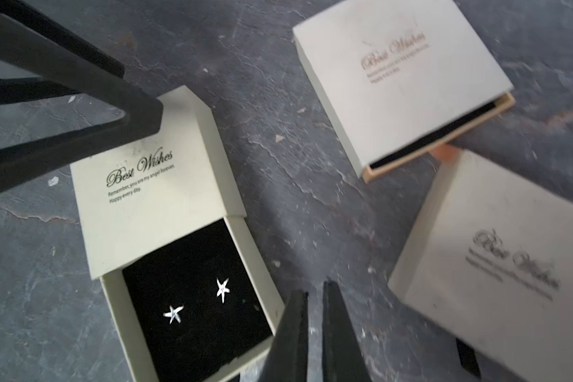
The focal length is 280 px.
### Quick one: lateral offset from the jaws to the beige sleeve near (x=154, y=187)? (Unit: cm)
It comes to 8.9 centimetres left.

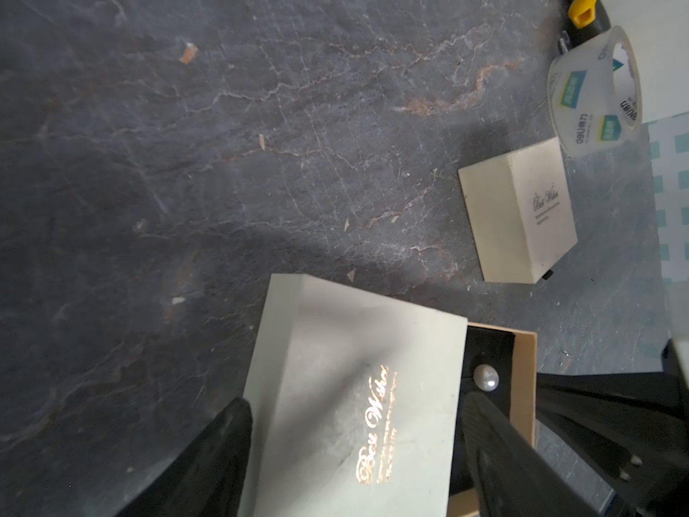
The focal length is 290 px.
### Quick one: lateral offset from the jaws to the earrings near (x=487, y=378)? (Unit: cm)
It comes to 7.5 centimetres right.

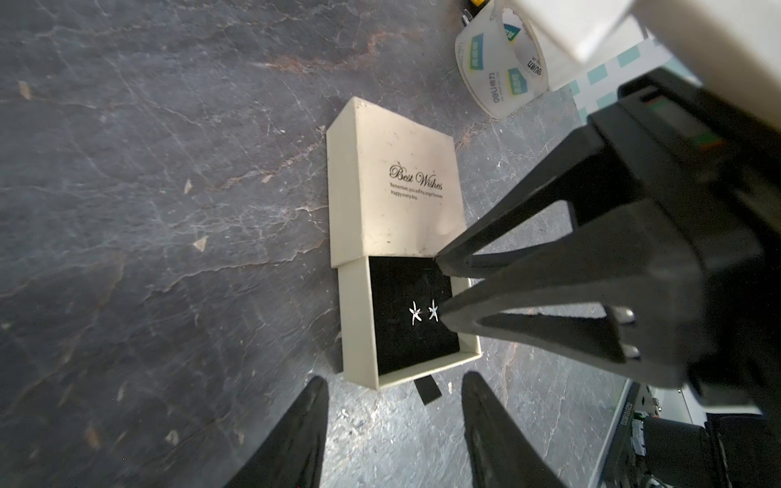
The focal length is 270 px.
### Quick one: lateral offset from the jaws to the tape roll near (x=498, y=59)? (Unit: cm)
It comes to 10.2 centimetres right.

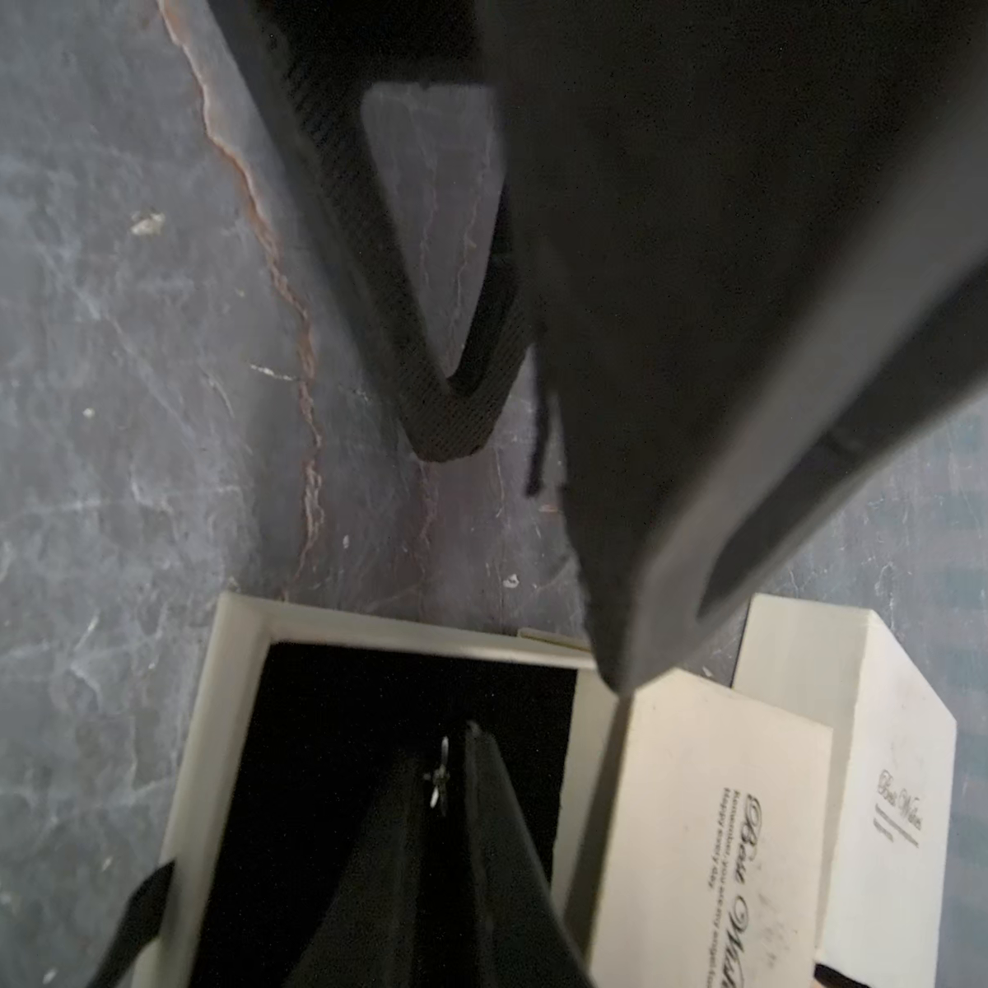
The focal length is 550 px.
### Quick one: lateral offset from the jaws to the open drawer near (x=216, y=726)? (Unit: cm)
It comes to 3.5 centimetres left.

